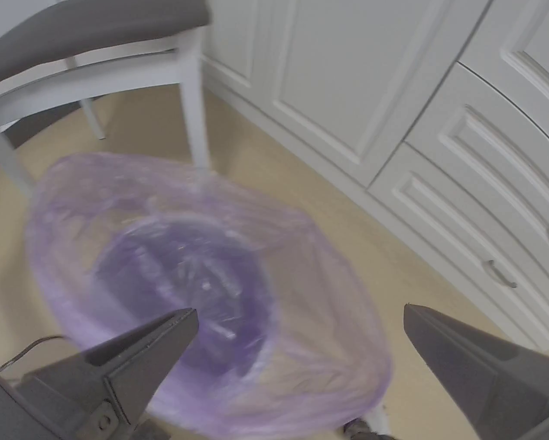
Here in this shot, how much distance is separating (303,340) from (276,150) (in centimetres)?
53.1

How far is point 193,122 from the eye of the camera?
0.301m

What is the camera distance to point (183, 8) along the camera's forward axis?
0.172m

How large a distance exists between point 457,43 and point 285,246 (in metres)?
0.527

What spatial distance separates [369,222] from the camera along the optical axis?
0.599m

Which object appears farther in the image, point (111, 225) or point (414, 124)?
point (111, 225)

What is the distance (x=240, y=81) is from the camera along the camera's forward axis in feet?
2.047

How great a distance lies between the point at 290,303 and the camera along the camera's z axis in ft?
1.558

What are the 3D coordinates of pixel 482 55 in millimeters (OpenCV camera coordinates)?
(307, -239, 193)

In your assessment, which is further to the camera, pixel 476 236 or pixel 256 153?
pixel 256 153

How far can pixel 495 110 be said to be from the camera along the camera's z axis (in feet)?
0.741

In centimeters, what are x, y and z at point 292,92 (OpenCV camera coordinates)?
(4.1, -32.7, 52.1)

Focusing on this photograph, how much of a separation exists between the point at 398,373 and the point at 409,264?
0.924 ft

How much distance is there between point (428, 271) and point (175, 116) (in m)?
0.947

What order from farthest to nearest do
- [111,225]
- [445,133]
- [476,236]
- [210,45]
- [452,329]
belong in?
[210,45] → [111,225] → [476,236] → [445,133] → [452,329]

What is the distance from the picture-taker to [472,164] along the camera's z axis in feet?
1.011

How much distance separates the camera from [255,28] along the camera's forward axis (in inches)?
17.96

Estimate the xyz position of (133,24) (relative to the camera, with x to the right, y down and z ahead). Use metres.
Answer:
(-0.144, -0.184, 0.151)

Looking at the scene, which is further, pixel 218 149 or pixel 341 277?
pixel 218 149

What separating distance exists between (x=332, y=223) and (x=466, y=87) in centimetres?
43.2

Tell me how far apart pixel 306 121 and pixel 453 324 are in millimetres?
576

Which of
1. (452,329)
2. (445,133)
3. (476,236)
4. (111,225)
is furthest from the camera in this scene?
(111,225)

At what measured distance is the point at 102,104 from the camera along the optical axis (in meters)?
0.694
